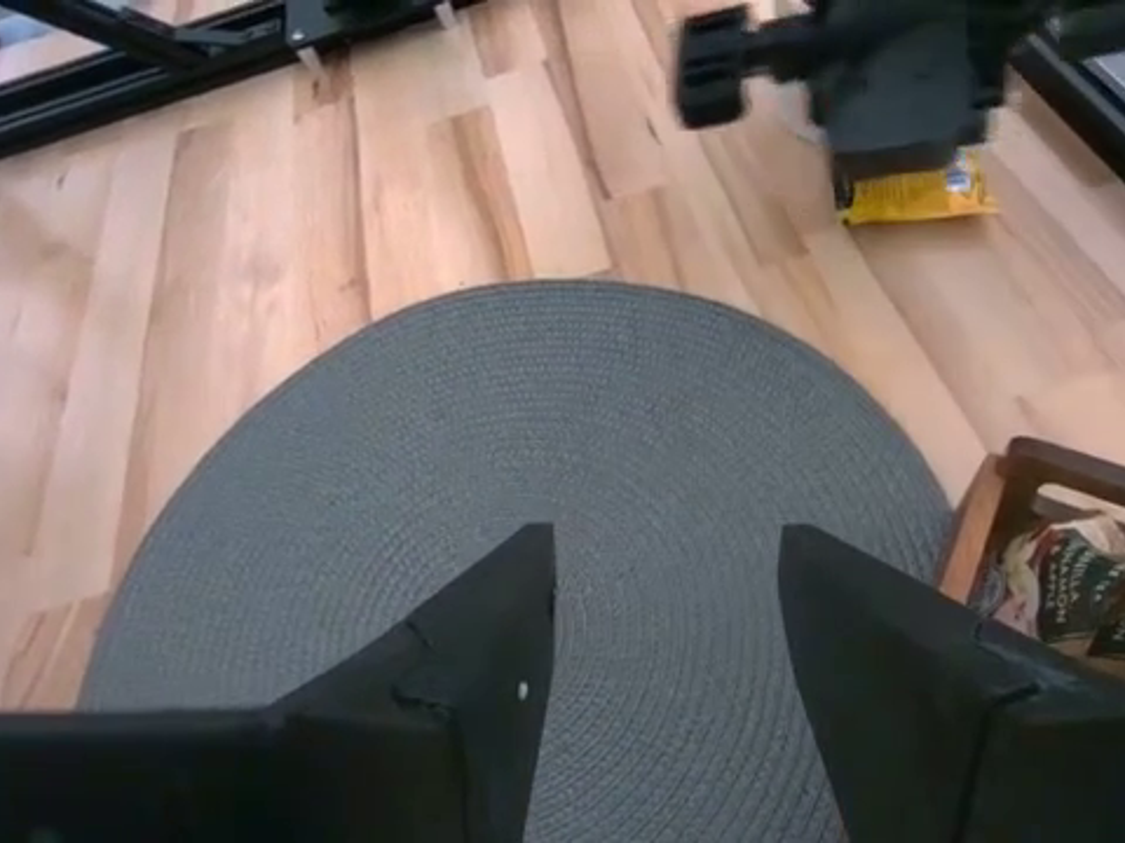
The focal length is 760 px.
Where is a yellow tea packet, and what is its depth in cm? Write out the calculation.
Pixel: (941, 195)
Edge pixels: (849, 197), (984, 180)
Size in pixels = sqrt((984 - 849)^2 + (197 - 180)^2) = 136 px
Real size: about 6.9 cm
Distance = focal length * real size / size in pixels = 760 * 6.9 / 136 = 38.6 cm
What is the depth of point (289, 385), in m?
0.398
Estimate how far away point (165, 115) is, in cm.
57.3
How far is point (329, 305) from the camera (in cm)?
42.8
